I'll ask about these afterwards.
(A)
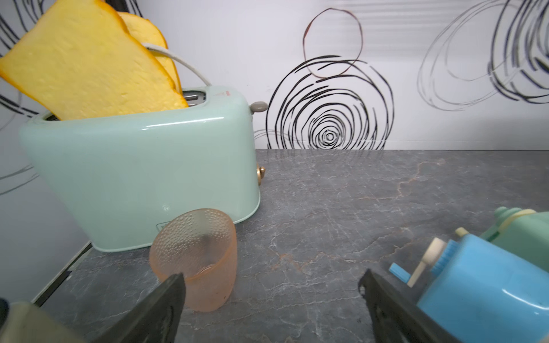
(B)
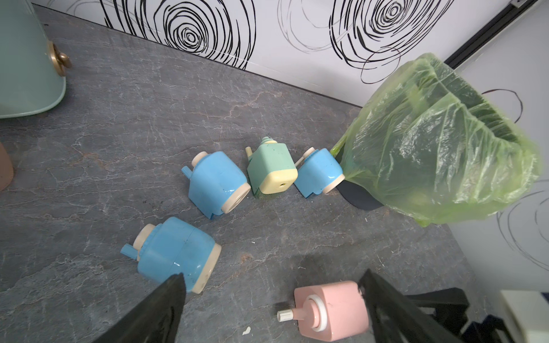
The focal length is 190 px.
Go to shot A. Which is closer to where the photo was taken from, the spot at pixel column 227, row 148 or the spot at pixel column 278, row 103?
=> the spot at pixel column 227, row 148
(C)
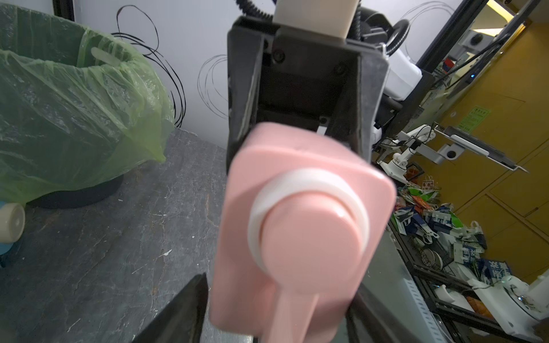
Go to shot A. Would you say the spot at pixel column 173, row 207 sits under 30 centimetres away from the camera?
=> yes
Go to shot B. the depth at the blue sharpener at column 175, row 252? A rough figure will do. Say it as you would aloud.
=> eighteen centimetres
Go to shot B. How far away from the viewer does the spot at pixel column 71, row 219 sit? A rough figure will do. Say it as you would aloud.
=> twenty-three centimetres
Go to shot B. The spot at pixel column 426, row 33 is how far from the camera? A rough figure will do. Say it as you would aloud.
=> fifty-five centimetres
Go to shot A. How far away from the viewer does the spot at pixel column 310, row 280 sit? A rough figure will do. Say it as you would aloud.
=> twenty-two centimetres
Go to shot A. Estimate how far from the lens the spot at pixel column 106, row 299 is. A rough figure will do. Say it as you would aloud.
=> twenty-one centimetres
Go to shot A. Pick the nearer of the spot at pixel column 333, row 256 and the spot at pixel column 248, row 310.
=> the spot at pixel column 248, row 310
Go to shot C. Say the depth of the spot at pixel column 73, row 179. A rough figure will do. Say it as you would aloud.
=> twenty-six centimetres
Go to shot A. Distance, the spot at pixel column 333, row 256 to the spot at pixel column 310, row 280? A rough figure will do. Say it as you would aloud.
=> four centimetres
